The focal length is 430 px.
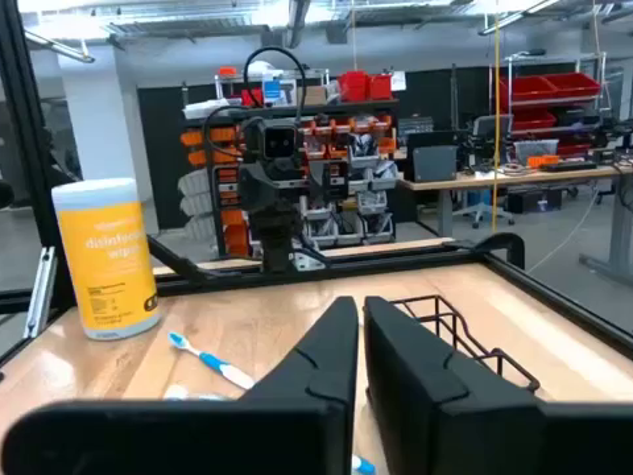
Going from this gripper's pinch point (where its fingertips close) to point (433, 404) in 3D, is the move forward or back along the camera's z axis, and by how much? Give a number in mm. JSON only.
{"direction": "back", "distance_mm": 50}

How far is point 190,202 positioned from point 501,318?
2669mm

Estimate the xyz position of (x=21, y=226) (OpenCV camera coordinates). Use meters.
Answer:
(-3.131, -0.118, 4.491)

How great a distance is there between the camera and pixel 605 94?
459.8 centimetres

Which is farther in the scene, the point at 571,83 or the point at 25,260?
the point at 571,83

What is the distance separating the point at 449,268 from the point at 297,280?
0.882ft

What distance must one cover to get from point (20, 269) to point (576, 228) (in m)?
4.758

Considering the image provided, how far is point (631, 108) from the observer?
193.54 inches

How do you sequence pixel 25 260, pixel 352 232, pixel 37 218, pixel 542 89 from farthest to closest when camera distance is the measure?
pixel 542 89
pixel 25 260
pixel 352 232
pixel 37 218

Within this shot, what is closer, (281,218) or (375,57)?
(281,218)

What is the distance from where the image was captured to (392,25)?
490.0cm

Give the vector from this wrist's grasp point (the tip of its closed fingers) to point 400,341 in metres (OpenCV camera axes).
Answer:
(0.005, 0.000, -0.031)

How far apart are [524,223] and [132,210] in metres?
4.467

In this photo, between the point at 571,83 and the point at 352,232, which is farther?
the point at 571,83

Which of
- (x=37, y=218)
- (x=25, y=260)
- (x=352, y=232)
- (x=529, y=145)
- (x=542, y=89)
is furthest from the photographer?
(x=542, y=89)

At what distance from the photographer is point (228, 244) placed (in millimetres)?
2635

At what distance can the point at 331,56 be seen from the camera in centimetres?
494.1

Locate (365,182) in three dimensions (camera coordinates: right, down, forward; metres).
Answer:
(0.268, -0.296, 2.311)

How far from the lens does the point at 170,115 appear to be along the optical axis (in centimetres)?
465.7

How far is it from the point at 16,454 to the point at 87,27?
18.732 feet

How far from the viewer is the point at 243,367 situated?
48.8 cm

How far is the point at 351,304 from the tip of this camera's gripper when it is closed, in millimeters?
13

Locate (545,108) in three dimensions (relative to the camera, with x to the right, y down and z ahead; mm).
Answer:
(2411, -1355, 4458)

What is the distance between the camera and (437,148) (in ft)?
7.529

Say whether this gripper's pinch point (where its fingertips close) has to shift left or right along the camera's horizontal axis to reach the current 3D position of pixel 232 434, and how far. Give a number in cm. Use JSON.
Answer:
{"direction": "left", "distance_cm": 1.8}

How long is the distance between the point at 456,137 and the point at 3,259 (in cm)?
369.2

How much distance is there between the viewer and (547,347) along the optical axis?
47.3 cm
